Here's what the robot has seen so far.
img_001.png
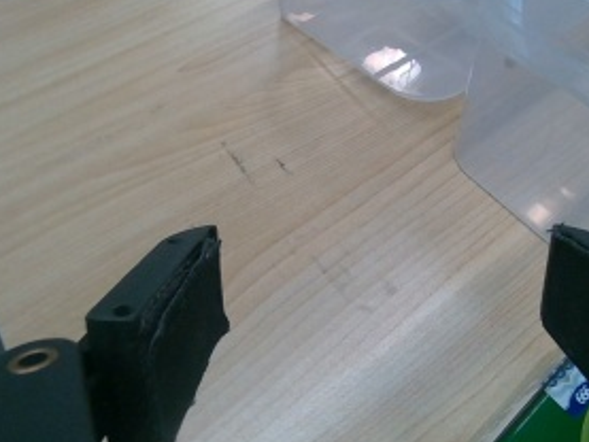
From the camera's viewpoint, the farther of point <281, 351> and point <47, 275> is point <47, 275>.
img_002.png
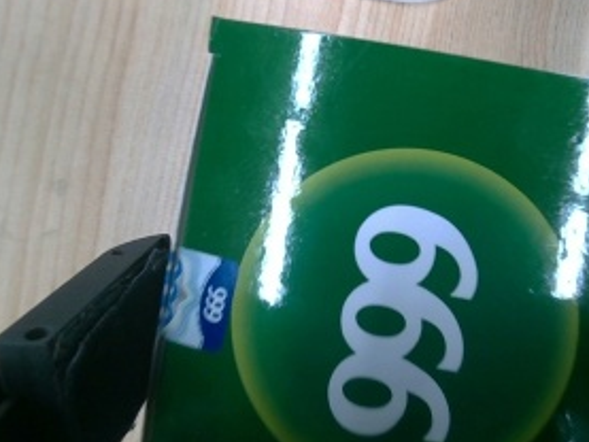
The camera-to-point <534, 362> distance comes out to 6.9 centimetres.
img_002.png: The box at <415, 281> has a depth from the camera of 7.0 centimetres.
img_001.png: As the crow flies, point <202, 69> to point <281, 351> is 21.3 centimetres.
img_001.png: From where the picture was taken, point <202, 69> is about 33.4 centimetres away.
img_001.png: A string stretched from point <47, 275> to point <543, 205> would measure 26.0 centimetres.
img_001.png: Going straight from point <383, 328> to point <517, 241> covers 8.9 centimetres.
